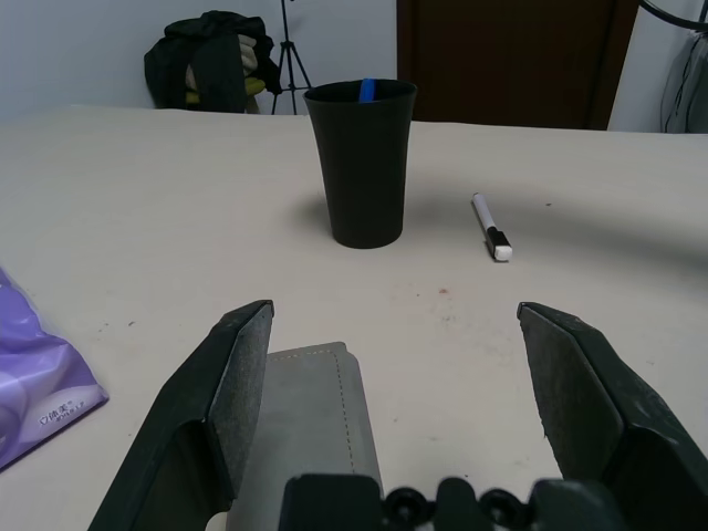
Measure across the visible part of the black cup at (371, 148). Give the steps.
True size ≈ 13.4 cm
Opposite edges: (358, 81), (390, 242)
Size in the image = √((390 − 358)² + (242 − 81)²) = 164 px
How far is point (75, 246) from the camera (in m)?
0.393
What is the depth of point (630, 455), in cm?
7.4
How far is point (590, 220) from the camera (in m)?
0.367
